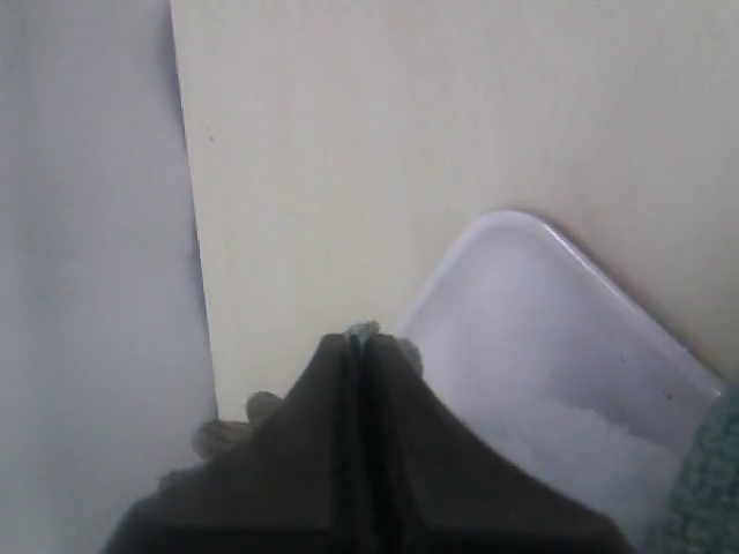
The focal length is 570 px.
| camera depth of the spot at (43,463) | 37 cm |
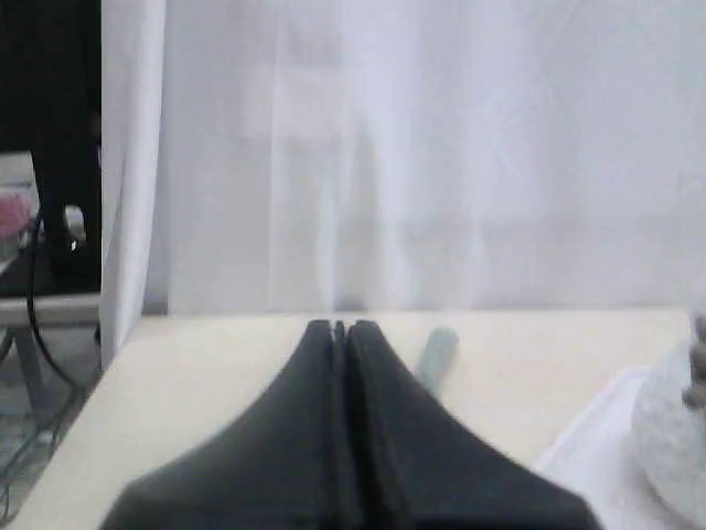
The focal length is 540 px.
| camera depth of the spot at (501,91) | 65 cm |
